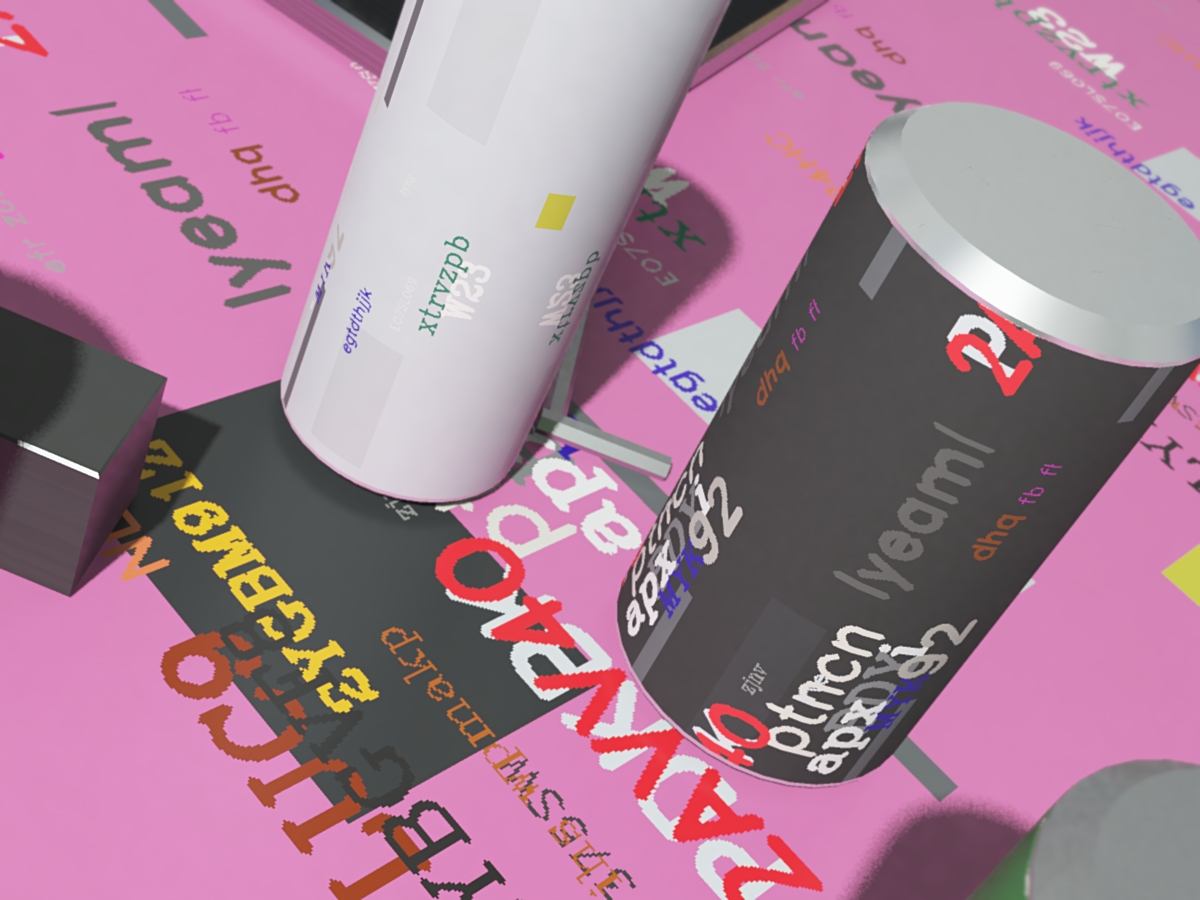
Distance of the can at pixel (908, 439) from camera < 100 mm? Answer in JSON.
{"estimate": false}

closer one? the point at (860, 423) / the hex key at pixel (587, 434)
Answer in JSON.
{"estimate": "point at (860, 423)"}

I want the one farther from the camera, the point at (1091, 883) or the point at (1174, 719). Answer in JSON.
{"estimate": "point at (1174, 719)"}

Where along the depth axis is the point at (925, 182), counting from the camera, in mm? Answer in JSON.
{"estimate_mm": 273}

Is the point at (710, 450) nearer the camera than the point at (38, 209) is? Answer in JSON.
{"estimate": true}

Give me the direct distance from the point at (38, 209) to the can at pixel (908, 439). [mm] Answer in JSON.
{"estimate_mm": 208}

